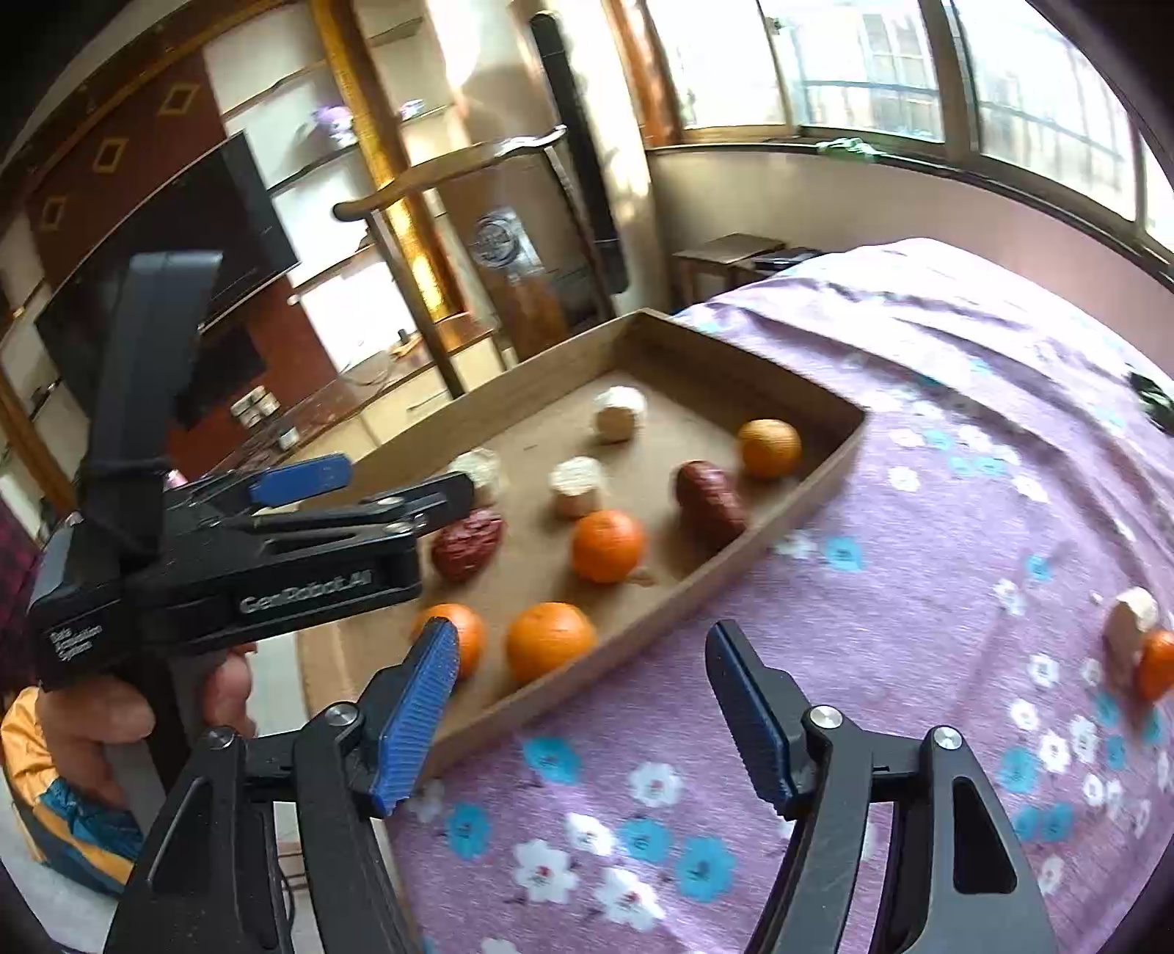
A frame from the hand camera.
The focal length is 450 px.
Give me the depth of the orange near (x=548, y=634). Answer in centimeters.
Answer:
16.5
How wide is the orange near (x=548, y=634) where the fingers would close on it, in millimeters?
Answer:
35
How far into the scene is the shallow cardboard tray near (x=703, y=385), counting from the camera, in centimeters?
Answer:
29.5
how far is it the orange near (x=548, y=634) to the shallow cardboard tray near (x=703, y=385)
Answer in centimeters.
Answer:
20.8
